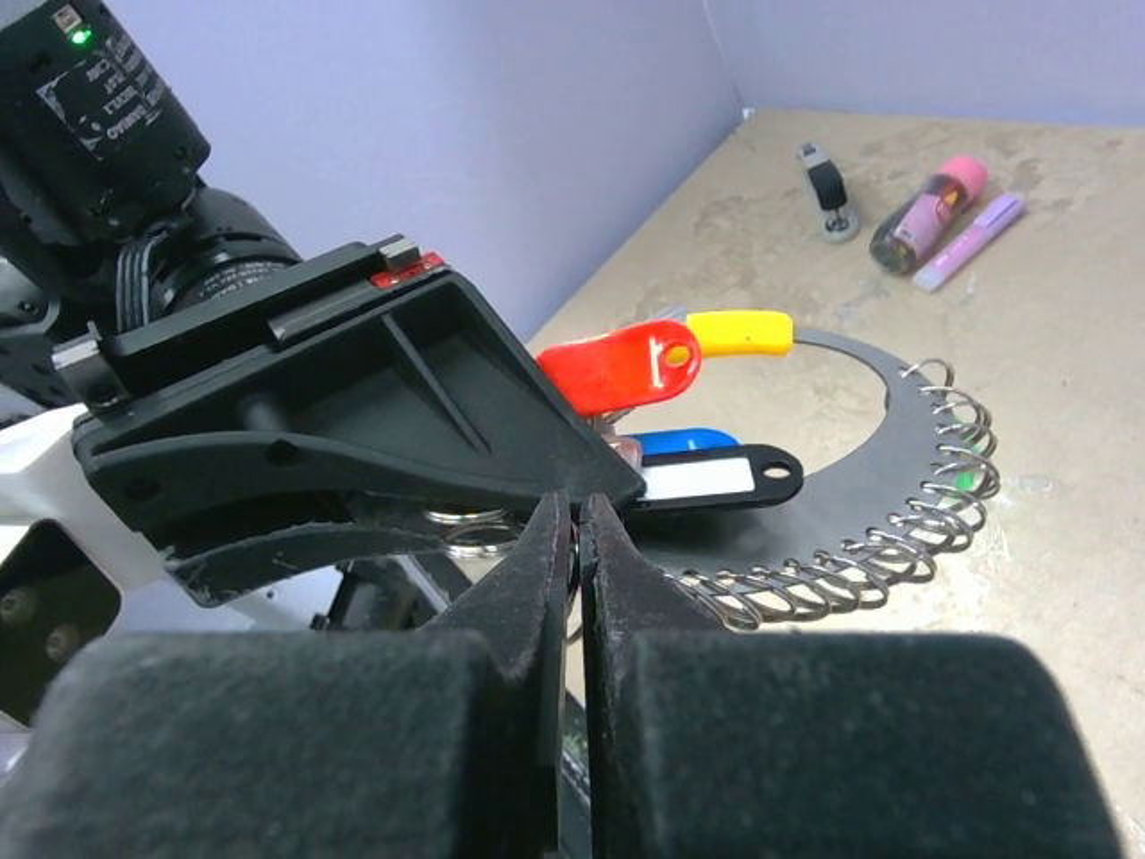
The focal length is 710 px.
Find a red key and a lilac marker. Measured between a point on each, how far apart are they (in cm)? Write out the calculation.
Red key: at (637, 365), depth ~ 17.4 cm
Lilac marker: at (1008, 206), depth ~ 62.1 cm
Difference across the image ~ 41.2 cm
Depth difference = 62.1 - 17.4 = 44.7 cm
Straight-line distance = sqrt(difference across the image**2 + depth difference**2) = sqrt(41.2**2 + 44.7**2) = 60.8 cm
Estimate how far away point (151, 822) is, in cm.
2.9
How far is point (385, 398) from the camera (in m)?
0.18
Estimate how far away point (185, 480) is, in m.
0.16
